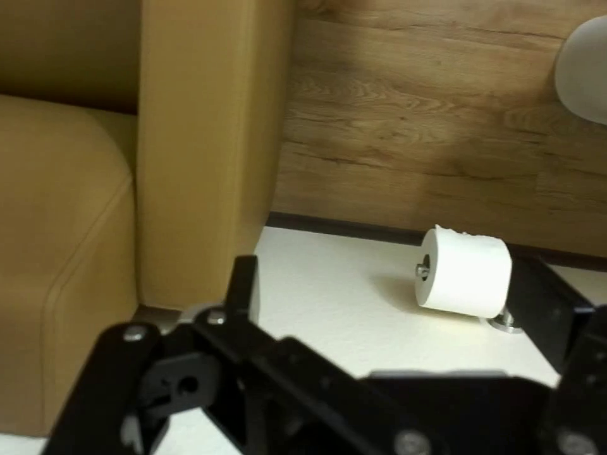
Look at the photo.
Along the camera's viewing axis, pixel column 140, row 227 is 47 cm out.
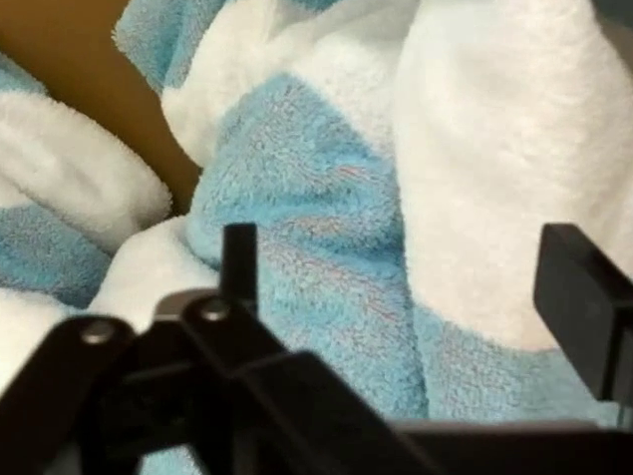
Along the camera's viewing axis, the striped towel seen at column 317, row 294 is 25 cm out.
